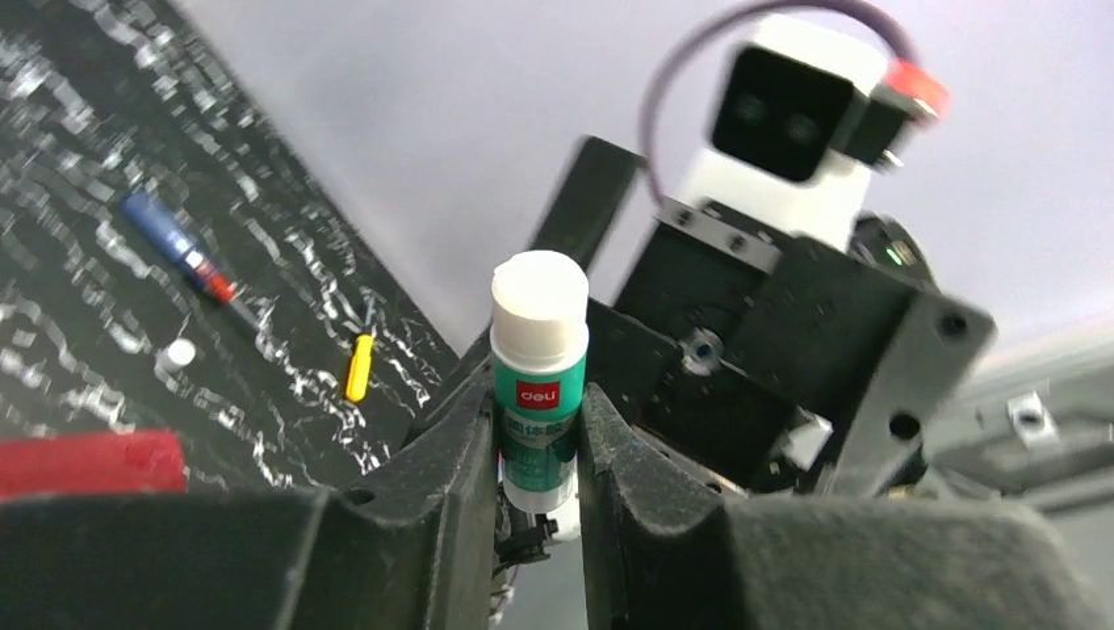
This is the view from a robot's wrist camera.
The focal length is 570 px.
### Quick one: is the glue stick at <539, 282> under 30 millimeters wide? Return a boolean.
true

### Where along the depth axis is the glue stick at <539, 282>, counting from the camera? [millimeters] A rough figure will do.
103 millimeters

